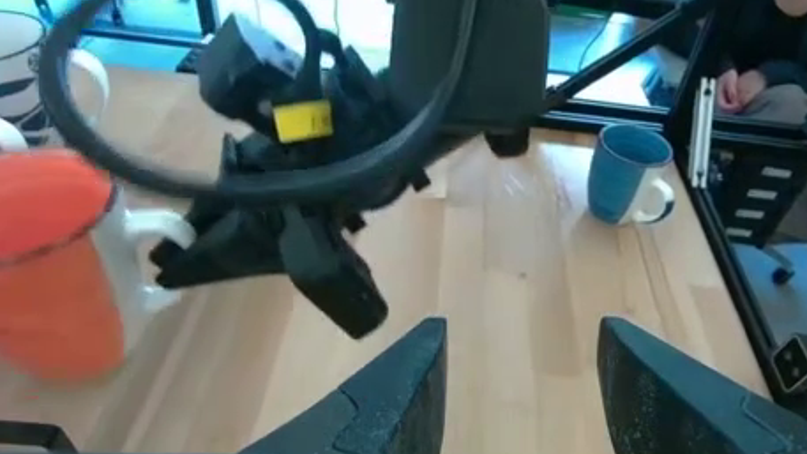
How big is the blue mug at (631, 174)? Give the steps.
Real span ≈ 11.6 cm
Endpoints: (631, 124), (631, 221)
Span in the image = 221 - 124 = 97 px
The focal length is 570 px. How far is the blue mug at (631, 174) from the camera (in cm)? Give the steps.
Depth = focal length × real span / span in the image = 570 × 11.6 / 97 = 68.2 cm
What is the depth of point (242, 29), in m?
0.246
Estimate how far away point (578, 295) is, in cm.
61.3
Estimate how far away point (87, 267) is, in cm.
26.2
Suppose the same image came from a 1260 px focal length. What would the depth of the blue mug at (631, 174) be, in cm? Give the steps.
Depth = focal length × real span / span in the image = 1260 × 11.6 / 97 = 150.7 cm
